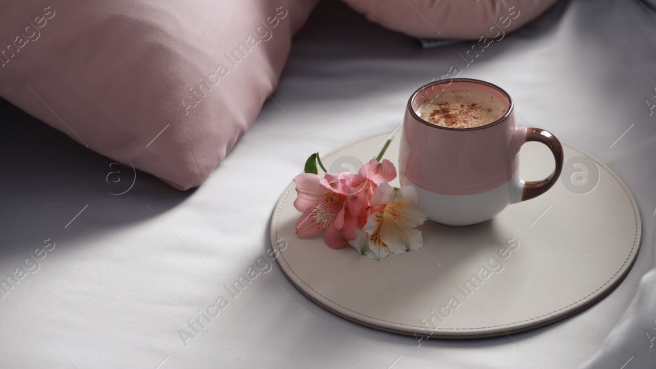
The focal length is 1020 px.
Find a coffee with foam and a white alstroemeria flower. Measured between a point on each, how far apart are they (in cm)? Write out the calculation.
Coffee with foam: pixel (462, 109), depth ~ 82.7 cm
White alstroemeria flower: pixel (391, 223), depth ~ 80.7 cm
Offset in the image plane ~ 10.6 cm
Depth offset = 82.7 - 80.7 = 2.0 cm
Distance = sqrt(offset in the image plane**2 + depth offset**2) = sqrt(10.6**2 + 2.0**2) = 10.8 cm
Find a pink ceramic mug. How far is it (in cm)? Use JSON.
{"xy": [468, 160], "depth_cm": 78.7}
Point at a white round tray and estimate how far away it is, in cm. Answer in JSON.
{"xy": [479, 256], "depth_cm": 80.2}
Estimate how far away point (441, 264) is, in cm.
79.4
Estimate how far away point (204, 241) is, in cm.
84.7
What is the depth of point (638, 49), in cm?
111.7
